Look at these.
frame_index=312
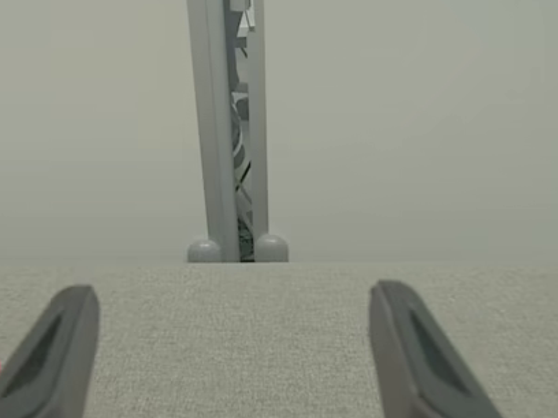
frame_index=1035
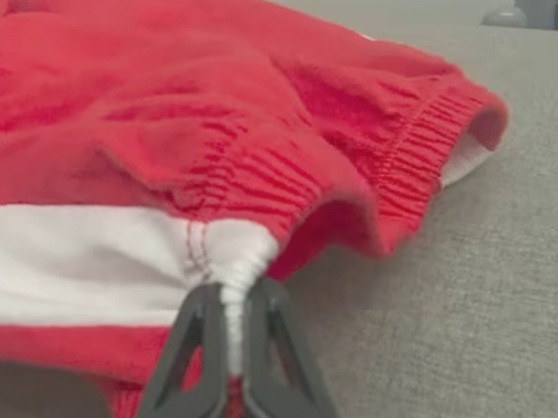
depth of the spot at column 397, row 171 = 19 cm
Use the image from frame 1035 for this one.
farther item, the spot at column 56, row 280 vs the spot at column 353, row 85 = the spot at column 353, row 85
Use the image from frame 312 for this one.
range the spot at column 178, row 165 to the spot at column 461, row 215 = 32 cm
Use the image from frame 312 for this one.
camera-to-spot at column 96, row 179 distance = 74 cm
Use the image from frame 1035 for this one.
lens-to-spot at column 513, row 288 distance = 19 cm
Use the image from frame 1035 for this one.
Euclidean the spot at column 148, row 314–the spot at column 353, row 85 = 11 cm
